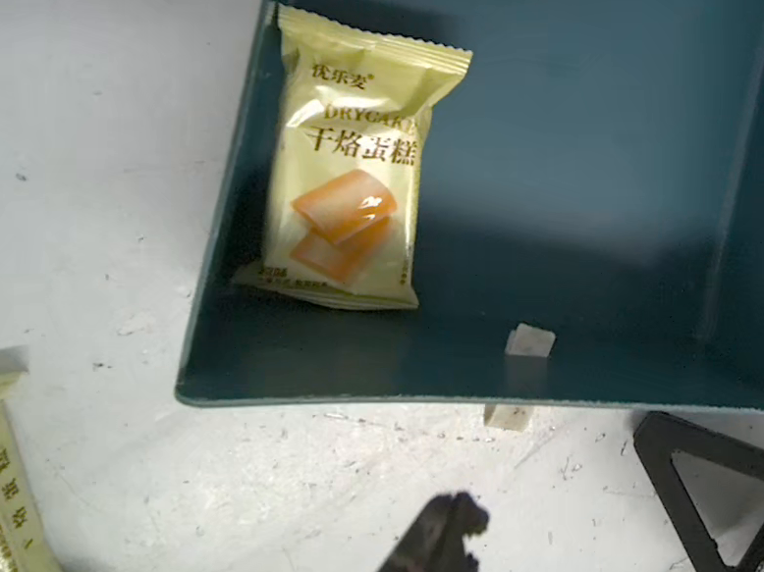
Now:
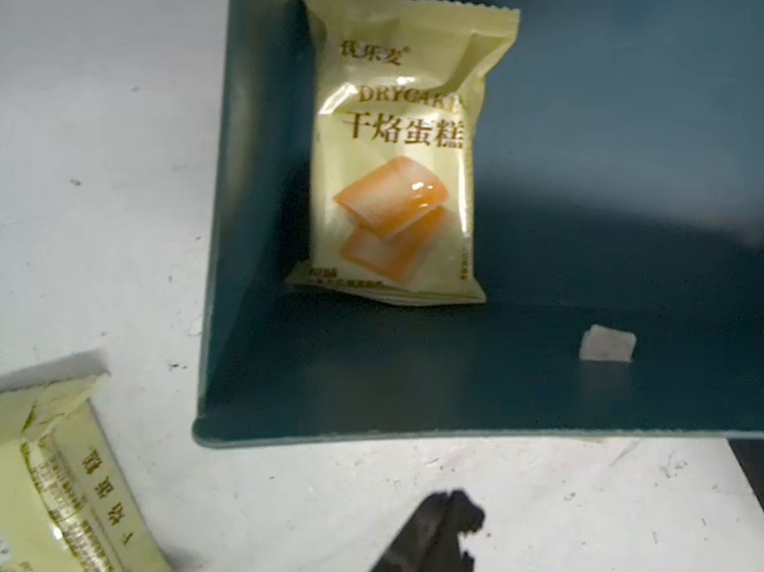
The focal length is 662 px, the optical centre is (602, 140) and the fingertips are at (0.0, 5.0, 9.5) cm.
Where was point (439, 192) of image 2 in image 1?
[388, 203]
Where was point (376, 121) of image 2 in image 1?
[338, 136]
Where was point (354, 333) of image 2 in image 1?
[301, 326]
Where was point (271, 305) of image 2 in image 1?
[215, 303]
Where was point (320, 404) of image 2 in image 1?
[283, 375]
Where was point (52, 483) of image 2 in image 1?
out of view
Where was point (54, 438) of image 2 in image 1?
out of view
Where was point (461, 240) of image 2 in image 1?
[403, 248]
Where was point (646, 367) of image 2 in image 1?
[558, 366]
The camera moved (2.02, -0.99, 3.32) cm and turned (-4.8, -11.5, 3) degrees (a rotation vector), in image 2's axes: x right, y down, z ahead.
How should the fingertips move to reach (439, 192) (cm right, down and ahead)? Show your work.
Match in image 1: (388, 203)
Lens distortion: small
With the camera's turn undone = (388, 203) rotated by (4.8, 11.5, -3) degrees = (530, 153)
Disparity in x = 530 - 439 = 91 px
Pixels from centre = 530 - 602 = -72 px
Depth = (focal length * move right - pixels from centre * move ahead) / disparity = (662 * 2.02 - (-72) * 3.32) / 91 = (1337.24 - (-239.04)) / 91 = 1576.28 / 91 = 17.3 cm
Right of the camera = (x - centre x) * depth / focal length = (439 - 602) * 17.3 / 662 = -4.3 cm
Down from the camera = (y - centre y) * depth / focal length = (192 - 140) * 17.3 / 662 = 1.4 cm
From the fingertips = (right, down, depth) - fingertips = (-4.3, 1.4, 17.3) - (0.0, 5.0, 9.5) = (-4.3, -3.6, 7.8) cm
Between the fingers? no
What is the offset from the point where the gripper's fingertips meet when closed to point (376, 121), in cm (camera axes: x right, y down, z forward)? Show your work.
Match in image 1: (338, 136)
Lens distortion: small
With the camera's turn undone = (338, 136) rotated by (4.8, 11.5, -3) degrees = (481, 92)
Disparity in x = 481 - 376 = 105 px
Pixels from centre = 481 - 602 = -121 px
Depth = (focal length * move right - pixels from centre * move ahead) / disparity = (662 * 2.02 - (-121) * 3.32) / 105 = (1337.24 - (-401.72)) / 105 = 1738.96 / 105 = 16.6 cm
Right of the camera = (x - centre x) * depth / focal length = (376 - 602) * 16.6 / 662 = -5.7 cm
Down from the camera = (y - centre y) * depth / focal length = (121 - 140) * 16.6 / 662 = -0.5 cm
From the fingertips = (right, down, depth) - fingertips = (-5.7, -0.5, 16.6) - (0.0, 5.0, 9.5) = (-5.7, -5.5, 7.1) cm
Between the fingers? no
